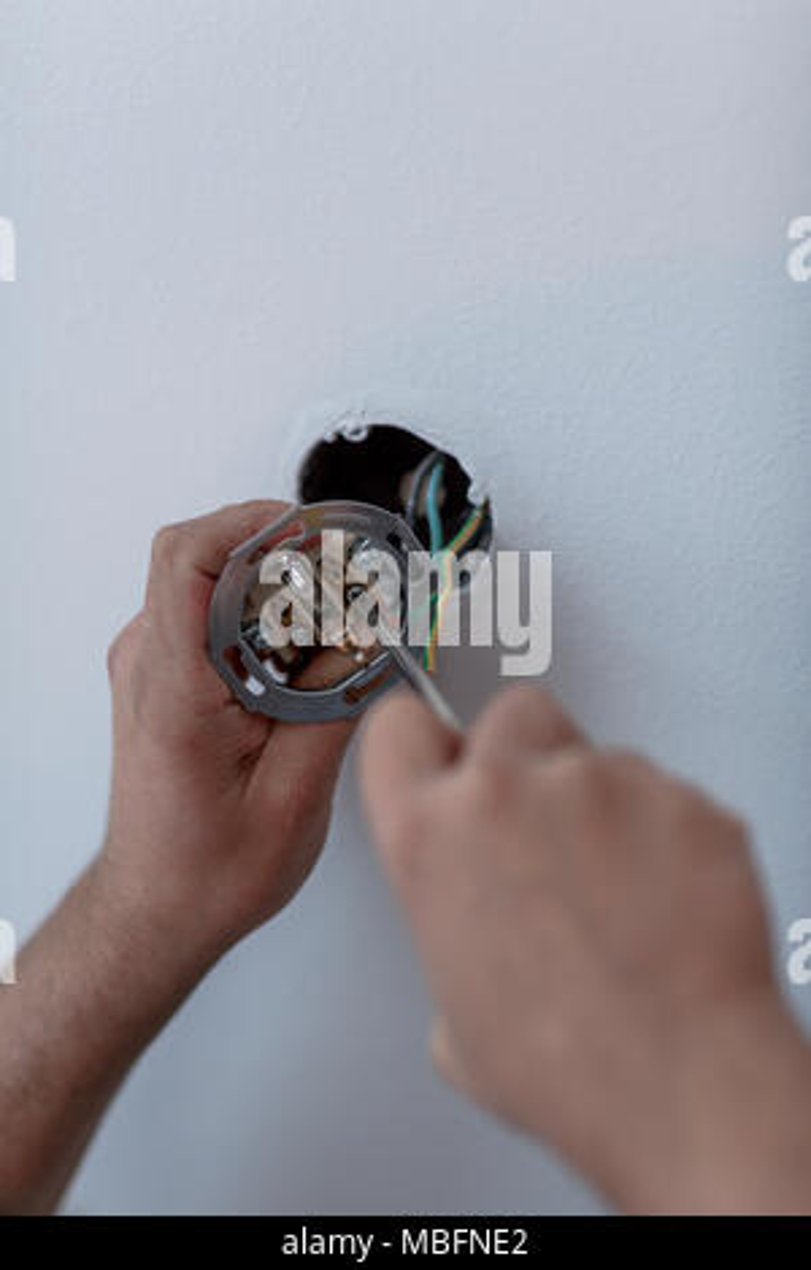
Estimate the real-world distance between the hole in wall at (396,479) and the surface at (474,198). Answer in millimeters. About 101 millimeters
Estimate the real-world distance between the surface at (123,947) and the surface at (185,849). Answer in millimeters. About 45 millimeters
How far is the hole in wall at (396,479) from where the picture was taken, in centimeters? About 62.6 centimeters
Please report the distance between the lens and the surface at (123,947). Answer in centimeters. About 60.1 centimeters
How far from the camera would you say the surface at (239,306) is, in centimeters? About 60.7 centimeters
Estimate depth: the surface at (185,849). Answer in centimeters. About 58.4 centimeters
